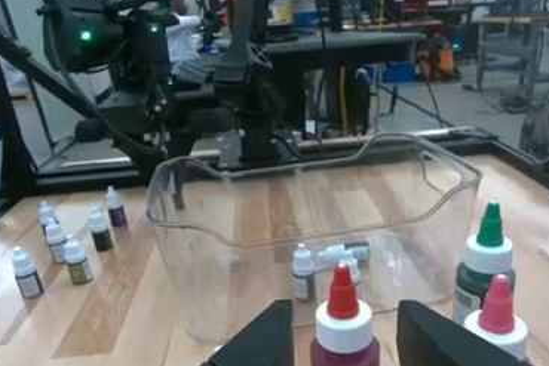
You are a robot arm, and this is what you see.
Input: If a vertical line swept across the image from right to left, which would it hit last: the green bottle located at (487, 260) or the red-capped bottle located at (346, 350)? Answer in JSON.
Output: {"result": "the red-capped bottle"}
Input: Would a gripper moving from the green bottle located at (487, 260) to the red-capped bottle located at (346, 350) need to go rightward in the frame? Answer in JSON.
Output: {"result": "no"}
